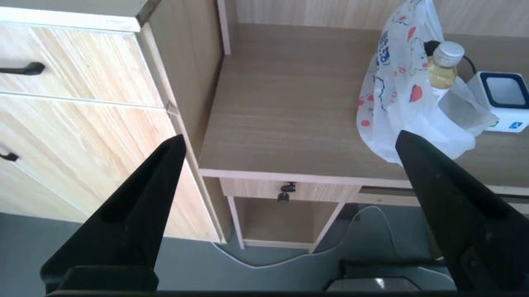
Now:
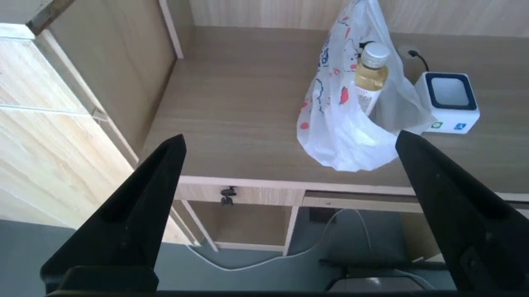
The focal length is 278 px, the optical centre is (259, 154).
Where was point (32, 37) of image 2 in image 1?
[137, 30]
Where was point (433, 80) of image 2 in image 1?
[488, 79]
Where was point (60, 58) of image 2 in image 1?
[151, 51]
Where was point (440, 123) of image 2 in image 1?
[497, 122]
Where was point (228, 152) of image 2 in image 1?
[289, 148]
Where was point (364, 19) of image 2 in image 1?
[426, 18]
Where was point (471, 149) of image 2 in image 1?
[527, 148]
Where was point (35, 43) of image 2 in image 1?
[137, 36]
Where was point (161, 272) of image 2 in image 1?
[188, 270]
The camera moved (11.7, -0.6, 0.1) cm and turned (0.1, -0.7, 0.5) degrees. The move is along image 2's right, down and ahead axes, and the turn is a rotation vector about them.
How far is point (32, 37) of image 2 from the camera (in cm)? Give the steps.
Match in image 1: (137, 30)
Lens distortion: small
Corrected for the turn = (137, 30) rotated by (-0.1, 0.7, -0.5) degrees = (140, 32)
Disparity in x = 140 - 32 = 108 px
Pixels from centre = 140 - 259 = -119 px
Depth = (focal length * move right - pixels from centre * move ahead) / disparity = (278 * 11.7 - (-119) * 0.1) / 108 = (3252.6 - (-11.9)) / 108 = 3264.5 / 108 = 30.2 cm
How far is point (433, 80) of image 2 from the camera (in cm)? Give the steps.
Match in image 1: (488, 79)
Lens distortion: too large to triangulate
Estimated depth: about 51.9 cm
